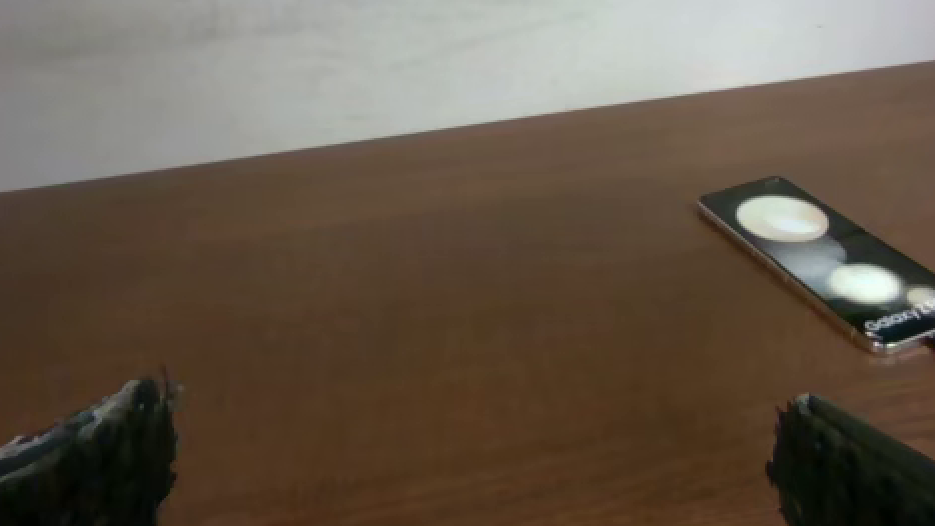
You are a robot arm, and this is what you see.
the phone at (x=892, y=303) depth along approach from fingertips: 218 mm
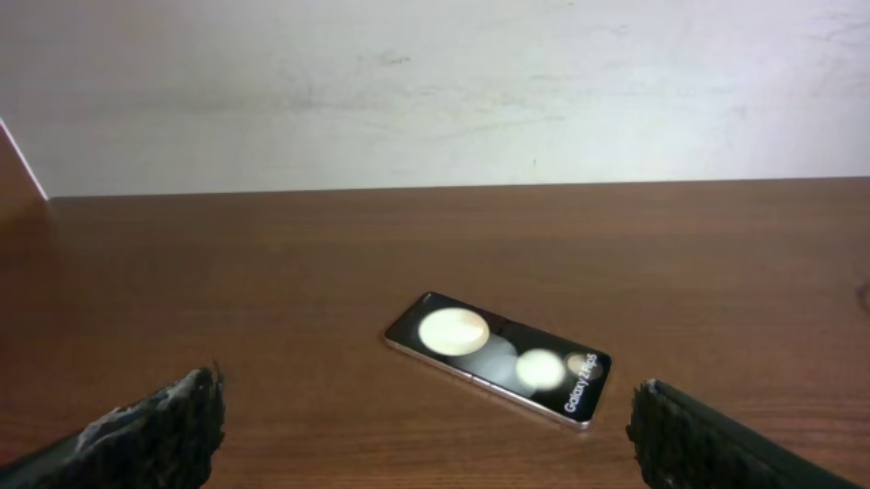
the phone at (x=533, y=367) depth along approach from fingertips: 179 mm
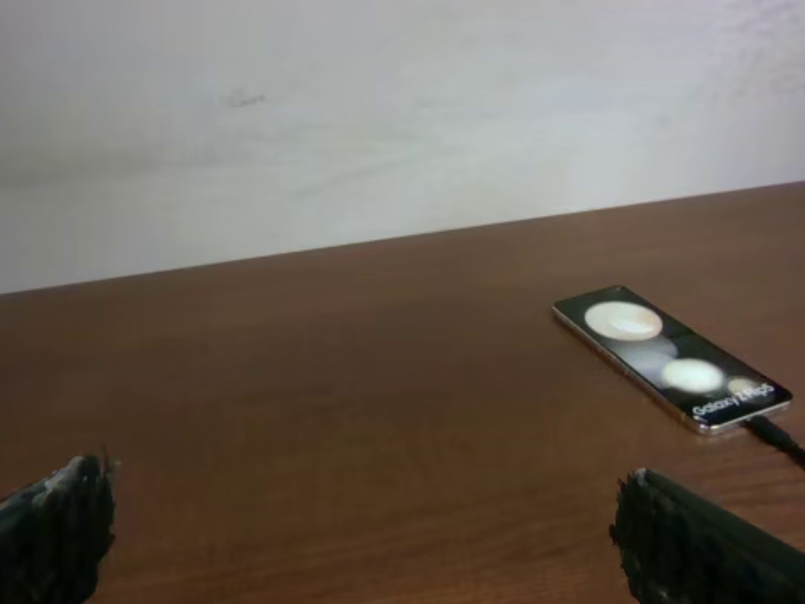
the phone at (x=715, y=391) depth along approach from fingertips: 218 mm
